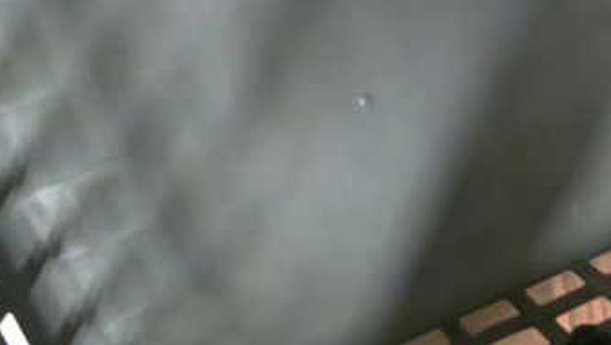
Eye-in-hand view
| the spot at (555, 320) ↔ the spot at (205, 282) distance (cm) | 16.5 |
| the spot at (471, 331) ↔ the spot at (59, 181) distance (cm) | 20.8 |
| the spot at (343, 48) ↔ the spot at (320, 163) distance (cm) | 5.4 |
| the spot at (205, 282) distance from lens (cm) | 28.1 |
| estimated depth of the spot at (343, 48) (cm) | 26.8 |
